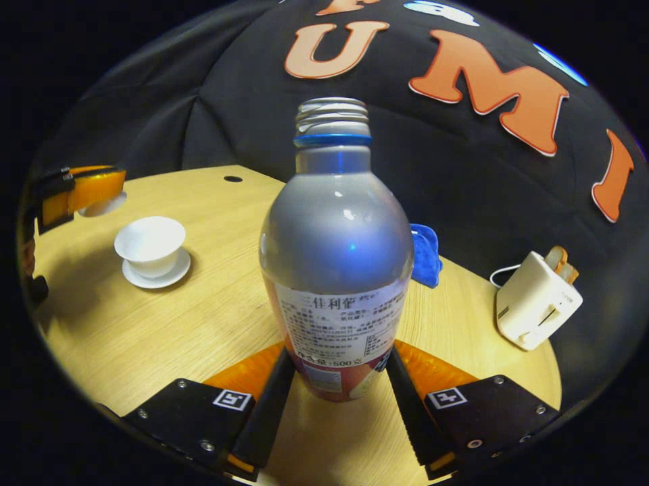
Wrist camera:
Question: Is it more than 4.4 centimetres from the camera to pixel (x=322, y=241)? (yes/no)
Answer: Yes

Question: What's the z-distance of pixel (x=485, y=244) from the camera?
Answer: 42.1 centimetres

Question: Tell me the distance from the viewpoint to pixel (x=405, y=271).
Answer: 7.9 centimetres

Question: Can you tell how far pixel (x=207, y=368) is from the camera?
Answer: 14.5 centimetres

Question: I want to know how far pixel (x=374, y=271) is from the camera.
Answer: 7.0 centimetres

